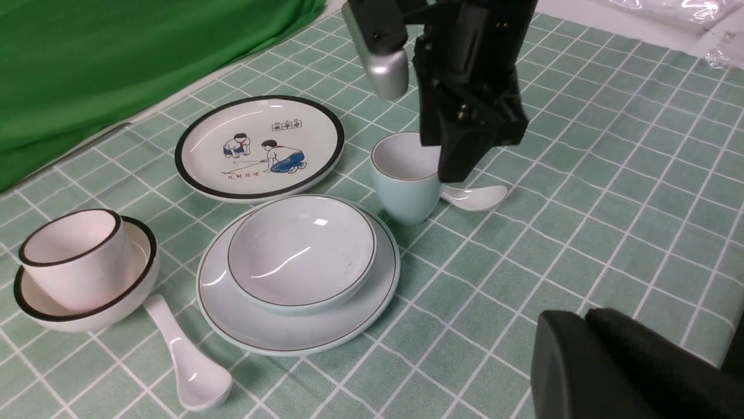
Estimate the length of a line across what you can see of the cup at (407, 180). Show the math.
Actual size ≈ 9.2 cm
Endpoints: (403, 132), (411, 225)
Size in pixels = √((411 - 403)² + (225 - 132)²) = 93 px
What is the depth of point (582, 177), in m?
0.571
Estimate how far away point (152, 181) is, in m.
0.588
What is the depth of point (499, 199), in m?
0.516
